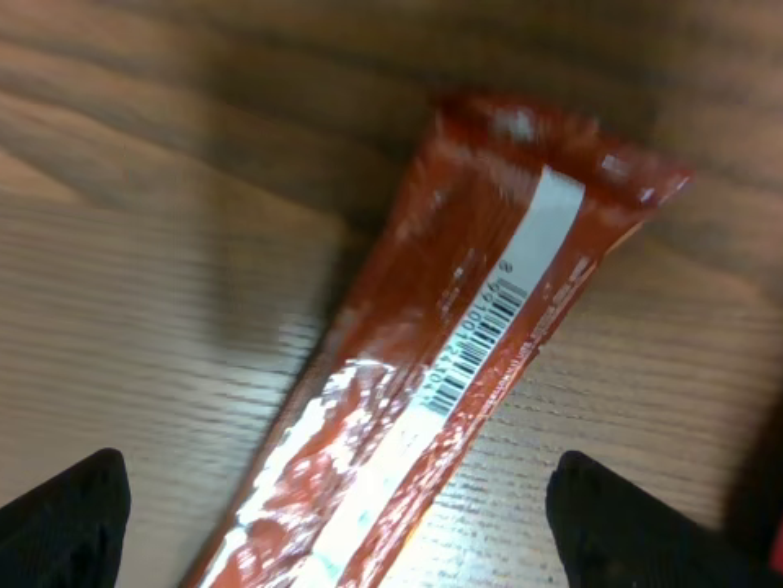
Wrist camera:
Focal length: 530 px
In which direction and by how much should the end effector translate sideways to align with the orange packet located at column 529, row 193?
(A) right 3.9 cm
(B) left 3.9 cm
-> A
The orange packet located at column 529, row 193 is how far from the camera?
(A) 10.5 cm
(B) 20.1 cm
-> A
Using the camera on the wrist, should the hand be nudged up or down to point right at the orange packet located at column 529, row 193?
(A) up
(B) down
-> A
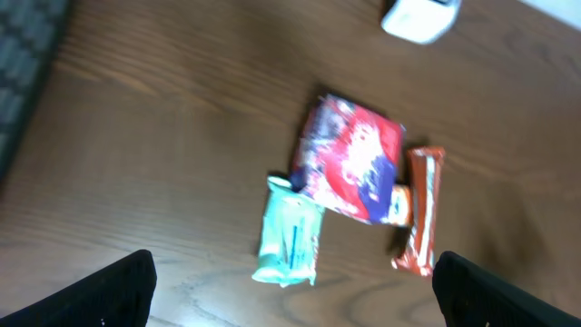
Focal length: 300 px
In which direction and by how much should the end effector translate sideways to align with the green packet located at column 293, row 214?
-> Right 0.1 cm.
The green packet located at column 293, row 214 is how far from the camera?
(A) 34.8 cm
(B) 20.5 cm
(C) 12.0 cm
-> A
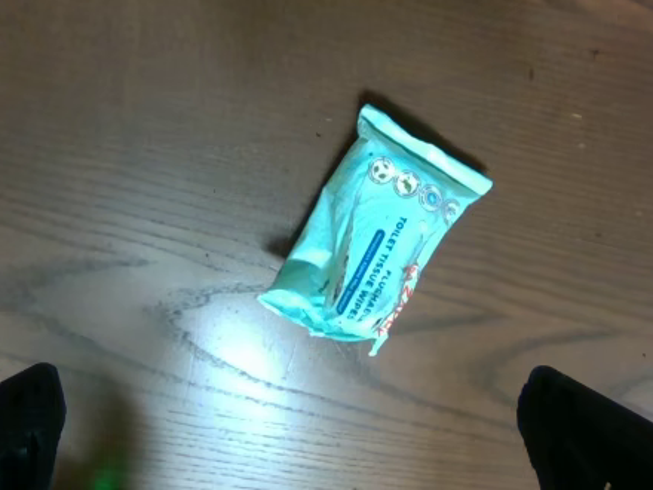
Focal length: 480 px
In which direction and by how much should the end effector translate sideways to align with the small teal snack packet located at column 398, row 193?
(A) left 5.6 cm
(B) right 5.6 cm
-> B
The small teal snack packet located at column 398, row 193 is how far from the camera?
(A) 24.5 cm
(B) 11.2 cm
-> A
